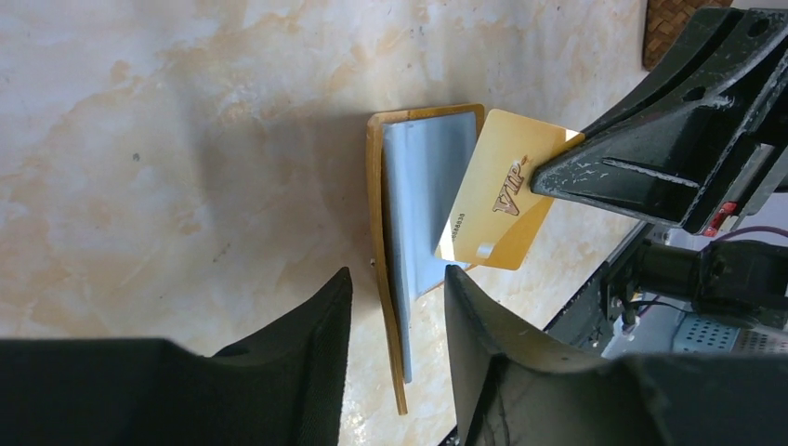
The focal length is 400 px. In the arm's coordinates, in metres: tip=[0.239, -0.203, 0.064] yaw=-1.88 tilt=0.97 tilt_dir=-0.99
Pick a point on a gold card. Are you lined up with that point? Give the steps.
Gold card: at (496, 201)
Going straight down, the gripper lands at: (325, 250)
Gap right in the image ≈ 0.079 m
Gap up in the image ≈ 0.021 m
Image right, in the arm's axes = (cos(yaw), sin(yaw)) = (cos(-1.88), sin(-1.88)) = (-0.304, -0.953)
Image up, in the arm's axes = (-sin(yaw), cos(yaw)) = (0.953, -0.304)
Move = gap right × image right + gap up × image up = 0.079 × (-0.304, -0.953) + 0.021 × (0.953, -0.304) = (-0.004, -0.082) m
Goal = tip + move = (0.239, -0.203) + (-0.004, -0.082) = (0.235, -0.285) m
Length of the move = √((-0.004)² + (-0.082)²) = 0.082 m
Lined up (within 0.02 m)? 0.082 ≥ 0.02, so no
